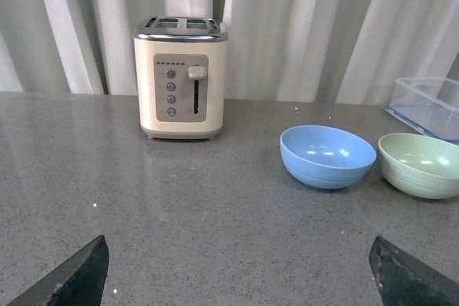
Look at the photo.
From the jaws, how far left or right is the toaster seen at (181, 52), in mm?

Left 47 mm.

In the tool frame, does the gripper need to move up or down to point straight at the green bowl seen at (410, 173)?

Down.

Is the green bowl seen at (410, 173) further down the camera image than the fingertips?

No.

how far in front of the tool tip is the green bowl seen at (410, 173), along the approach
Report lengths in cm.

29.0 cm.

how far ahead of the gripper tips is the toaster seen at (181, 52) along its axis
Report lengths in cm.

43.7 cm.

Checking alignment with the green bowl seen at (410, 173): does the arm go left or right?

Right.

